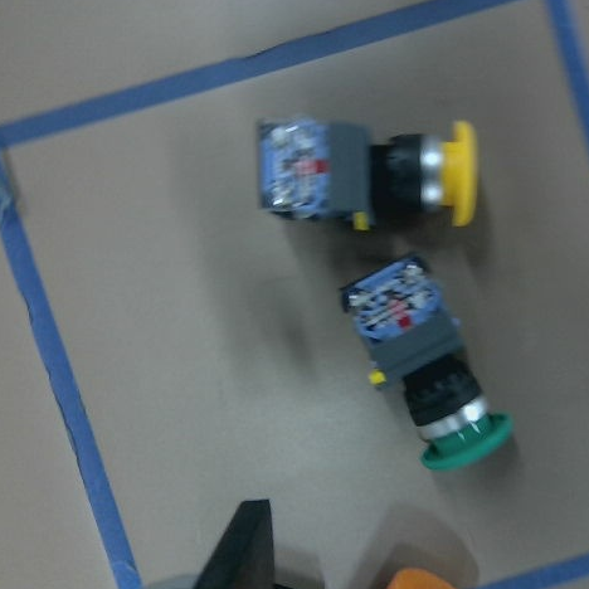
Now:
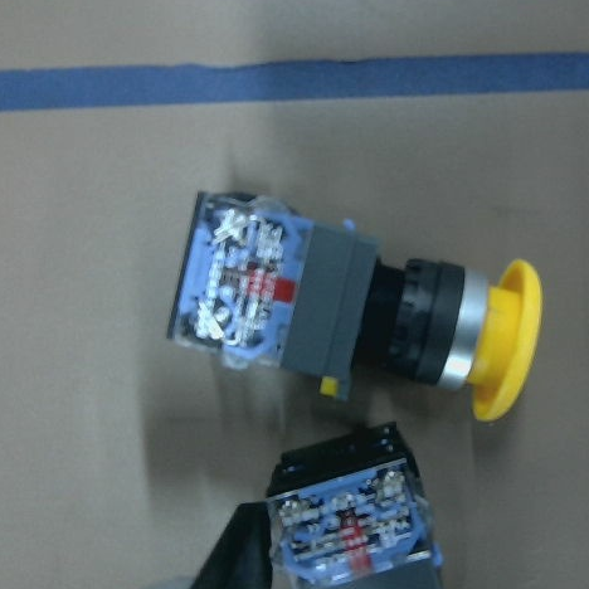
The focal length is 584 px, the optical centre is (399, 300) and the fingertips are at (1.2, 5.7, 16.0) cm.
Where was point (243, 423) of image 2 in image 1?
[318, 273]
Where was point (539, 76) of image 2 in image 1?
[444, 11]
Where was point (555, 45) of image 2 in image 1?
out of view
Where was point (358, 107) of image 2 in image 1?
[337, 58]
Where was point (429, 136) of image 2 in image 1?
[385, 65]
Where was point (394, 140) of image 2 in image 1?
[364, 73]
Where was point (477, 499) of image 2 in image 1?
[480, 298]
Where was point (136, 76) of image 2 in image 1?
[200, 75]
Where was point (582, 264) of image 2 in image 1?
[504, 123]
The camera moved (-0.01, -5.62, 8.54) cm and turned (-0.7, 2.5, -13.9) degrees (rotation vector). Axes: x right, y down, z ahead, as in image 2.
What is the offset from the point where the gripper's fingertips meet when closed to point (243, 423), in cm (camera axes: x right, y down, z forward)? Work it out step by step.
Same point in image 1: (318, 273)
Lens distortion: small
Without the rotation = (318, 273) rotated by (0.7, -2.5, 13.9) degrees = (302, 244)
Shift in y = 244 - 423 = -179 px
Pixels from centre = 244 - 300 = -56 px
Depth = (focal length * move down - pixels from centre * move ahead) / shift = (584 * (-5.62) - (-56) * 8.54) / (-179) = (-3282.08 - (-478.24)) / (-179) = -2803.84 / (-179) = 15.7 cm
Right of the camera = (x - centre x) * depth / focal length = (243 - 399) * 15.7 / 584 = -4.2 cm
Down from the camera = (y - centre y) * depth / focal length = (423 - 300) * 15.7 / 584 = 3.3 cm
Offset = (right, down, depth) - fingertips = (-4.2, 3.3, 15.7) - (1.2, 5.7, 16.0) = (-5.4, -2.4, -0.3) cm
Would closing now pinch that exact spot? no
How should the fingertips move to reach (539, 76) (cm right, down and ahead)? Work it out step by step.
Same point in image 1: (444, 11)
Lens distortion: small
Without the rotation = (444, 11) rotated by (0.7, -2.5, 13.9) degrees = (488, 20)
Shift in y = 20 - 76 = -56 px
Pixels from centre = 20 - 300 = -280 px
Depth = (focal length * move down - pixels from centre * move ahead) / shift = (584 * (-5.62) - (-280) * 8.54) / (-56) = (-3282.08 - (-2391.2)) / (-56) = -890.88 / (-56) = 15.9 cm
Right of the camera = (x - centre x) * depth / focal length = (539 - 399) * 15.9 / 584 = 3.8 cm
Down from the camera = (y - centre y) * depth / focal length = (76 - 300) * 15.9 / 584 = -6.1 cm
Offset = (right, down, depth) - fingertips = (3.8, -6.1, 15.9) - (1.2, 5.7, 16.0) = (2.6, -11.8, -0.1) cm
Would closing now pinch that exact spot? no
